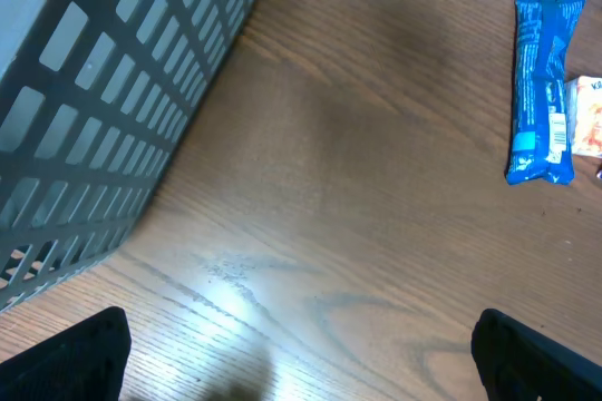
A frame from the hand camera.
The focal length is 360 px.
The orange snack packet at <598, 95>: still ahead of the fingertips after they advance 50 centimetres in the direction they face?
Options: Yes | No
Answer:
No
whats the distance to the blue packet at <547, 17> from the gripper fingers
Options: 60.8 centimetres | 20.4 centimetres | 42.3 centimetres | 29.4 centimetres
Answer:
42.3 centimetres
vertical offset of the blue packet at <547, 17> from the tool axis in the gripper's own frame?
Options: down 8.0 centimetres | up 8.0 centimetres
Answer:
up 8.0 centimetres
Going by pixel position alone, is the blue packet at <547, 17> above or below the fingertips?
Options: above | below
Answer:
above
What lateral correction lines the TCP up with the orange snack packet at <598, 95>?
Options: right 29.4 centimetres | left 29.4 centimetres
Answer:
right 29.4 centimetres
